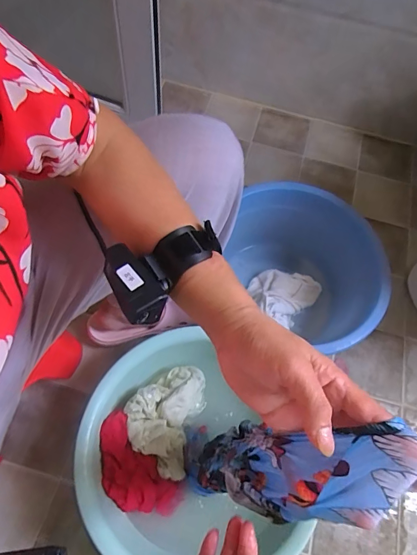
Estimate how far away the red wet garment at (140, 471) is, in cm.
61.9
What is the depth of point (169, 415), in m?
0.634
